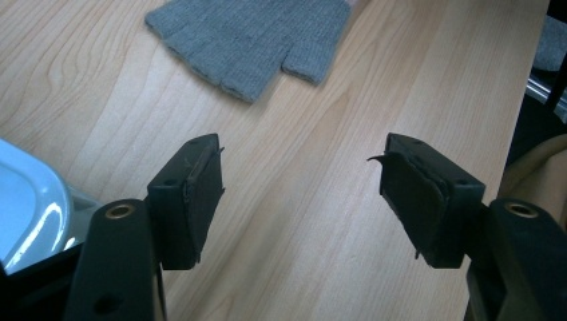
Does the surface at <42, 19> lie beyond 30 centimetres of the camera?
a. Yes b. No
b. No
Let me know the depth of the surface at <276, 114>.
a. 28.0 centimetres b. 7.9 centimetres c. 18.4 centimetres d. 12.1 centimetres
c. 18.4 centimetres
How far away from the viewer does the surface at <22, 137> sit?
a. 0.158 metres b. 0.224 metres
a. 0.158 metres
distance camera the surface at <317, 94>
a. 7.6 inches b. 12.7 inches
a. 7.6 inches
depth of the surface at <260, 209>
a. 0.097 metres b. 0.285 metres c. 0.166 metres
c. 0.166 metres
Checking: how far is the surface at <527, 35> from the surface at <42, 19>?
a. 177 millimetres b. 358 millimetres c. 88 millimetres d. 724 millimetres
b. 358 millimetres
